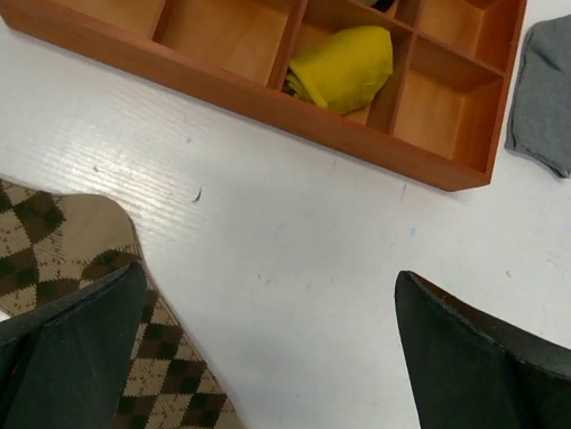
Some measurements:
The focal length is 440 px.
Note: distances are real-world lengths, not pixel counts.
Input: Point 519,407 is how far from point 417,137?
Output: 31.8 centimetres
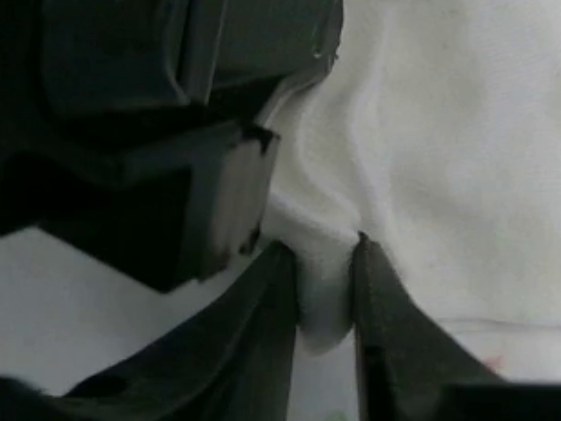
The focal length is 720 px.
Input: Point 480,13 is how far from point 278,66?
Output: 7.2 centimetres
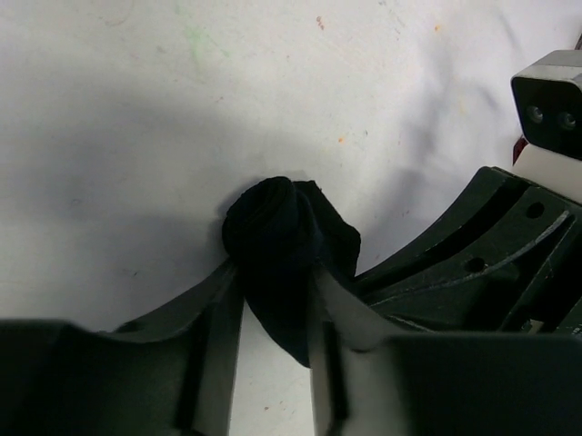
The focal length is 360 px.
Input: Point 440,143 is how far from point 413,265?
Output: 13.2 centimetres
